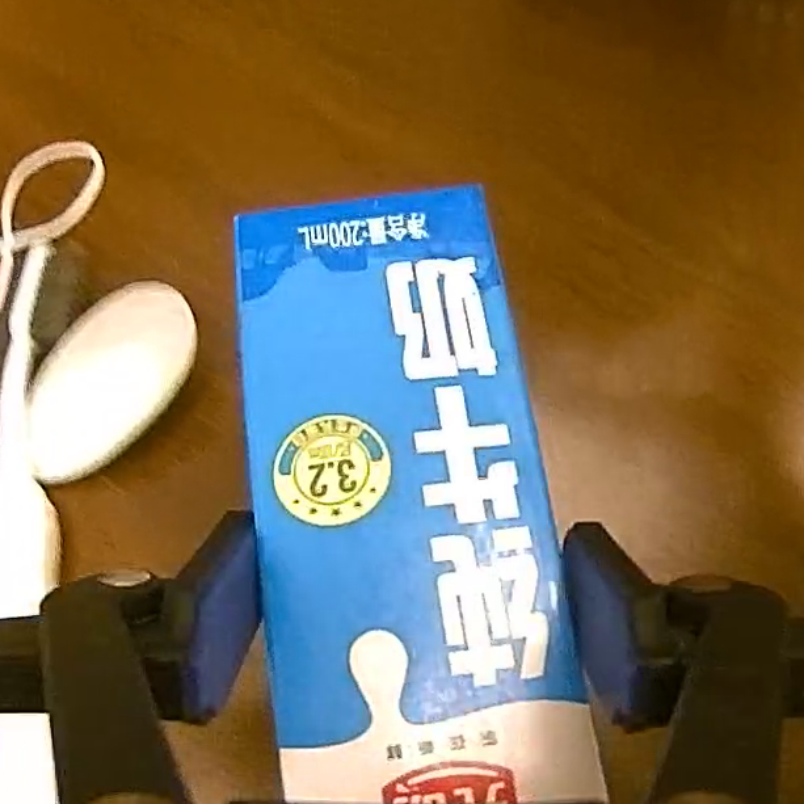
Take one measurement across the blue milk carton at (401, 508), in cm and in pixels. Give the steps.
Physical span ≈ 4.4 cm
Edge pixels: (253, 526), (547, 491)
Span in pixels = √((547 − 253)² + (526 − 491)²) = 296 px
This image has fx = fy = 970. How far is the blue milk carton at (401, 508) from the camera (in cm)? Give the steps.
Depth = focal length × physical span ÷ span in pixels = 970 × 4.4 ÷ 296 = 14.4 cm
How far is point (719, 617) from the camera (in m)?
0.093
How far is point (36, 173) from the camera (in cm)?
29.3
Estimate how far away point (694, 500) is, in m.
0.247
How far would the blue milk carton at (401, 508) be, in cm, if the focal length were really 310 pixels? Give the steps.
Depth = focal length × physical span ÷ span in pixels = 310 × 4.4 ÷ 296 = 4.6 cm
